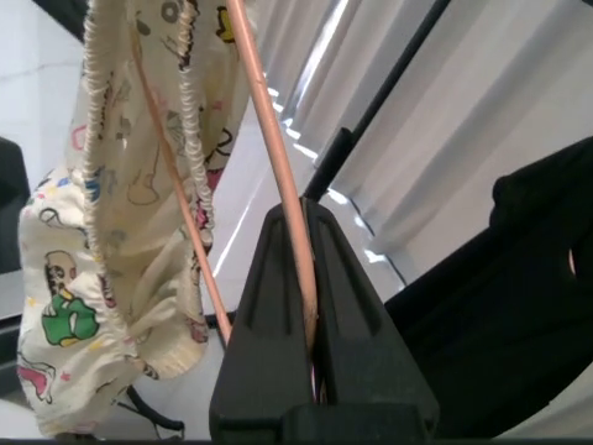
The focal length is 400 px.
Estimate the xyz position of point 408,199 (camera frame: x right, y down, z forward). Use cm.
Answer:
(43.8, -9.0, 162.9)

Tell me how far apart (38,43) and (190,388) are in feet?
5.652

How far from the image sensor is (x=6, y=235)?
1.313 feet

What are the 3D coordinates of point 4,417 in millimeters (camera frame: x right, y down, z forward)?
(-241, 161, 308)

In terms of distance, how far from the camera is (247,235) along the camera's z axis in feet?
5.092

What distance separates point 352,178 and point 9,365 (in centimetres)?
166.2

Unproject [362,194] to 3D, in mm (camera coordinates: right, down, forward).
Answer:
(299, -127, 1877)

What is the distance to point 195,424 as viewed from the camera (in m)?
1.026

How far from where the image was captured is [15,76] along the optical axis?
1568 mm

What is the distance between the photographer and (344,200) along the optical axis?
1.921 metres

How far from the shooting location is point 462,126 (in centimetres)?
138.9

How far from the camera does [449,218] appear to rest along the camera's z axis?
5.045 feet

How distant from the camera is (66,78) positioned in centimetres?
168.0

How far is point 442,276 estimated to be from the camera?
74.5cm

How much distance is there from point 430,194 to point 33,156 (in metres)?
1.471
